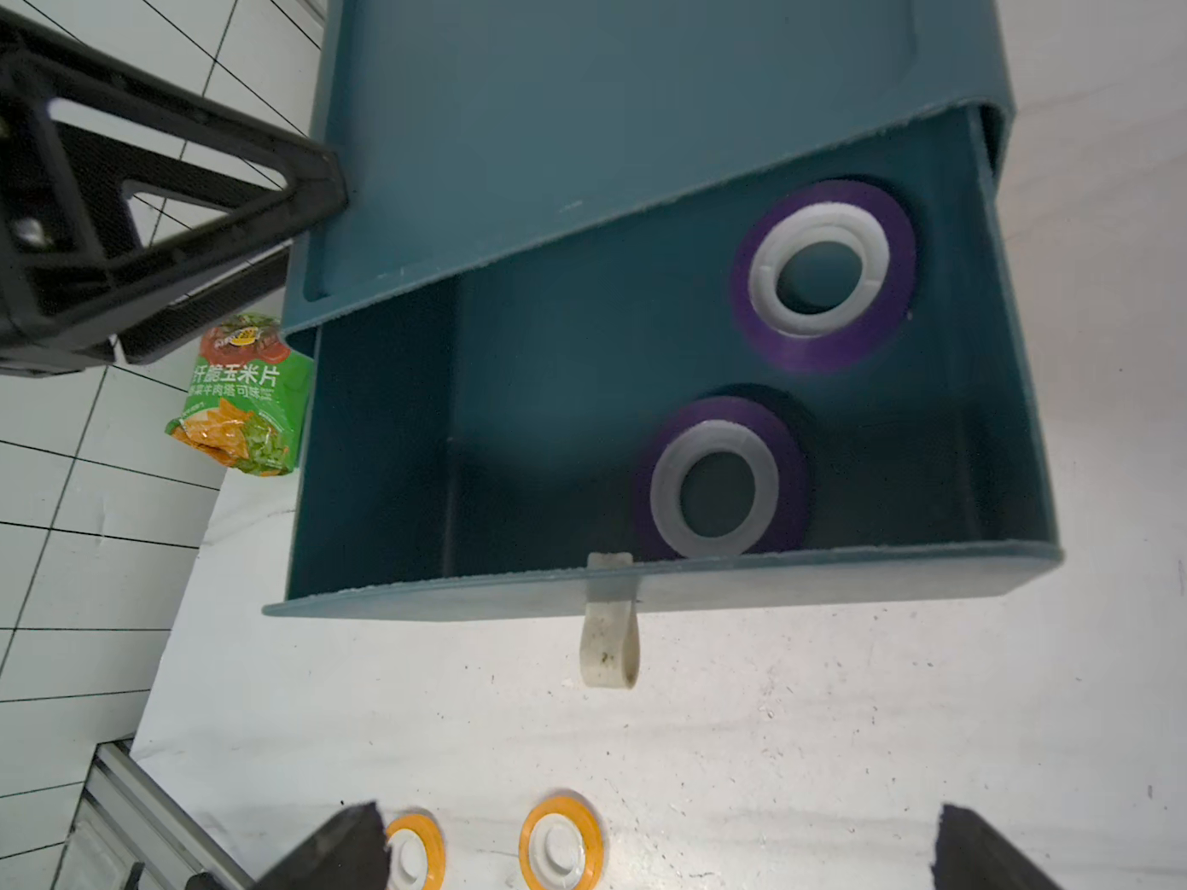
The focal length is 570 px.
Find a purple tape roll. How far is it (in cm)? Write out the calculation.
Pixel: (852, 215)
Edge pixels: (765, 215), (889, 338)
Size in the image = √((889 − 765)² + (338 − 215)²) = 175 px
Actual size ≈ 5.8 cm
Depth = focal length × actual size ÷ size in the image = 570 × 5.8 ÷ 175 = 18.9 cm
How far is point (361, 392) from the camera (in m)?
0.201
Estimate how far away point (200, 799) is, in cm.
48.6
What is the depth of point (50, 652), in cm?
51.4
